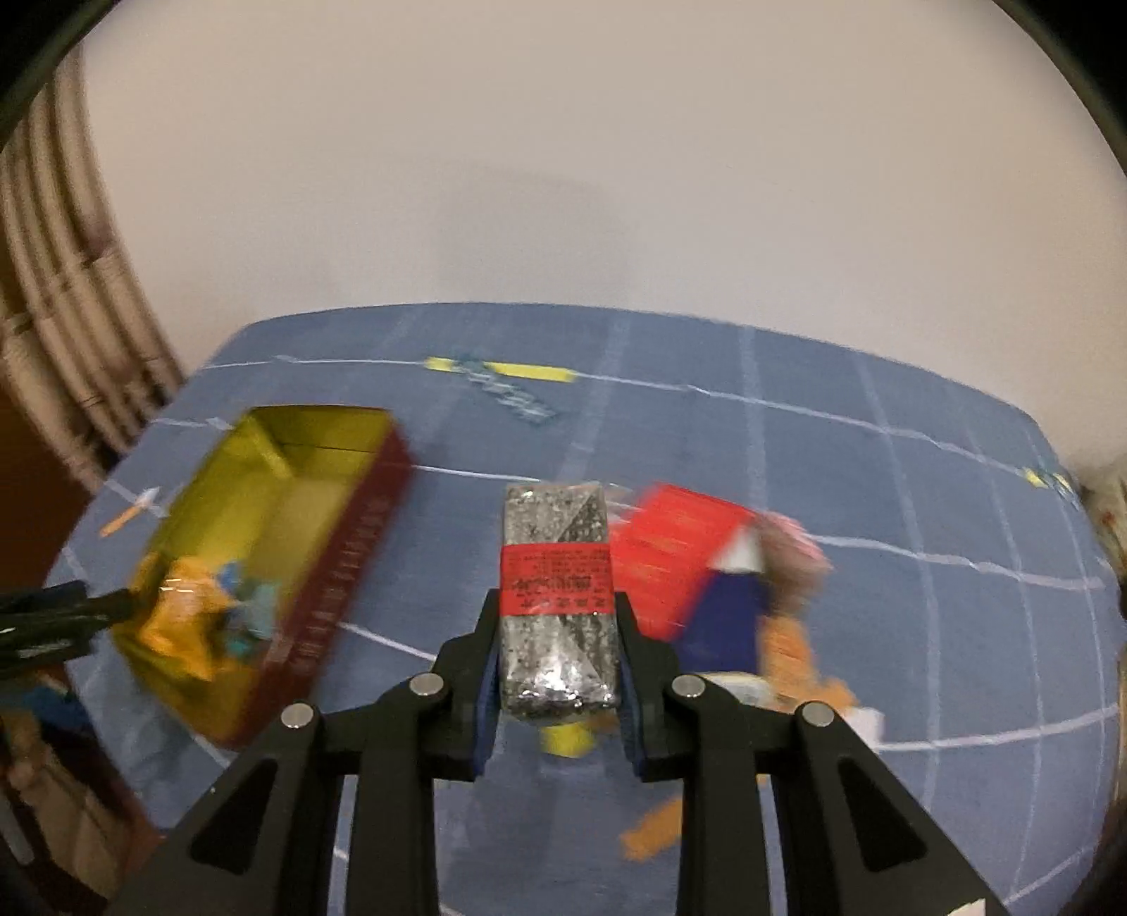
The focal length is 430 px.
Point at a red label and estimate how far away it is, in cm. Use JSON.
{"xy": [542, 577], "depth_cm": 9.8}
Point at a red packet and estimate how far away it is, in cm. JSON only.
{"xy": [663, 552], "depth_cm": 20.0}
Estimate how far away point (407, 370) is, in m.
0.393
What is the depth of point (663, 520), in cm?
21.8
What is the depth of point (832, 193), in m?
0.262
